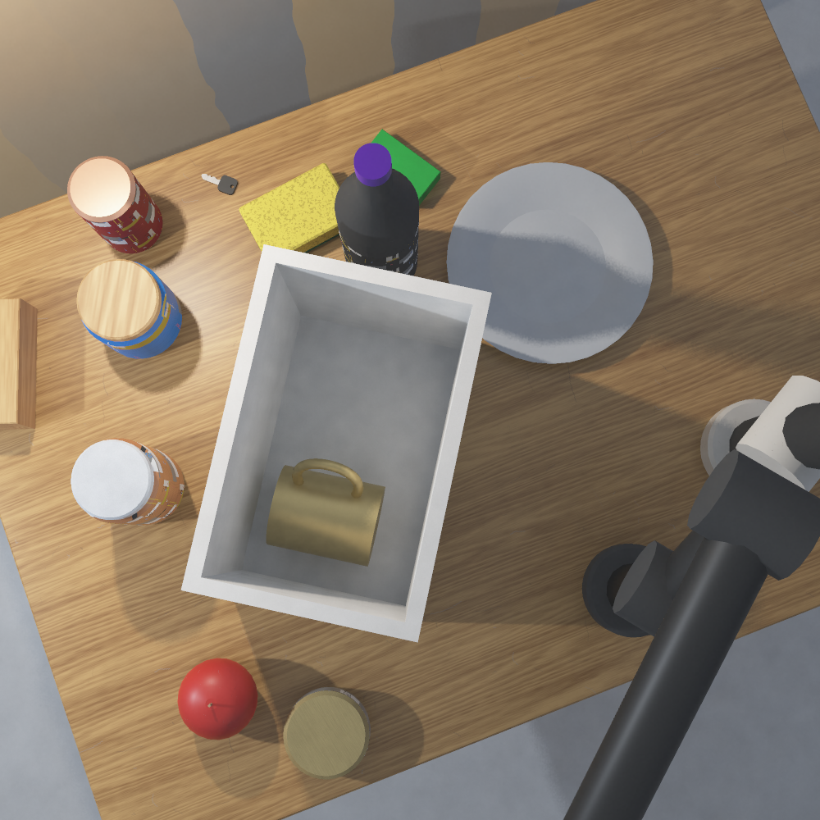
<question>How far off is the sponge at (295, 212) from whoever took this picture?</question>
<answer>110.6 cm</answer>
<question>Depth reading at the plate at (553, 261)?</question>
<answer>113.3 cm</answer>
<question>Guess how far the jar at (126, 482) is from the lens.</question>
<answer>97.2 cm</answer>
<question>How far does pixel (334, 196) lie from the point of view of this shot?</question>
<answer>110.8 cm</answer>
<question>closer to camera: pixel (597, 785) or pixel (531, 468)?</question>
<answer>pixel (597, 785)</answer>
